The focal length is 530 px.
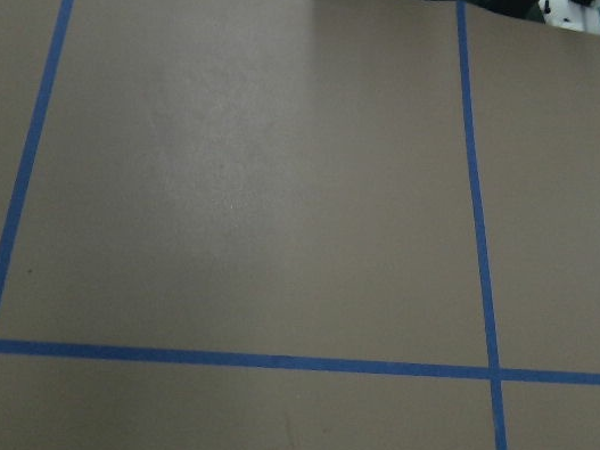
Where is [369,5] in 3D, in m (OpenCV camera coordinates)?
(0.065, -0.207, 0.495)

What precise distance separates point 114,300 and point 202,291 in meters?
0.065

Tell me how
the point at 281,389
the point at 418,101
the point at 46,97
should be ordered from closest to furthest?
the point at 281,389 < the point at 46,97 < the point at 418,101

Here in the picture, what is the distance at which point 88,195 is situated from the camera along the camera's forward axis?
0.404m

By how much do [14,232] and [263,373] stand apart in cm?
21.4

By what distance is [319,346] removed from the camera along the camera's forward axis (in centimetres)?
40.4

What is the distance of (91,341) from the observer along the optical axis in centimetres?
37.6

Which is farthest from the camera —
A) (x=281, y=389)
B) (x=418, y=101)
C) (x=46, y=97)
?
(x=418, y=101)

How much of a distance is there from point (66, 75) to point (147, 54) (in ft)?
0.224

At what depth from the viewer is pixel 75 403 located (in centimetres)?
36.4

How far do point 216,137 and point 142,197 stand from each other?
7.9 centimetres

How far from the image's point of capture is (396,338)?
0.417 meters

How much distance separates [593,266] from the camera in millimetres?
464

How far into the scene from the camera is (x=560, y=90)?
1.664 ft

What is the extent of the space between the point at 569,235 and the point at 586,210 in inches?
1.23

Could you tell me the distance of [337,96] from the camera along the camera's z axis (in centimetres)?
46.4

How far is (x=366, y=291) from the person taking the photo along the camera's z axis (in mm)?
423

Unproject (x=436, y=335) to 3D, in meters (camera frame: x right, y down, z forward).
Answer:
(0.109, 0.088, 0.423)

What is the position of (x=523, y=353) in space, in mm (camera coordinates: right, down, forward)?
(181, 105, 432)

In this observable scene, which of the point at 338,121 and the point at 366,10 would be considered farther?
the point at 366,10

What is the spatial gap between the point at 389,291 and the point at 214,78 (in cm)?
23.2

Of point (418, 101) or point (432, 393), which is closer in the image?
point (432, 393)

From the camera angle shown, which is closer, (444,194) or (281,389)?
(281,389)
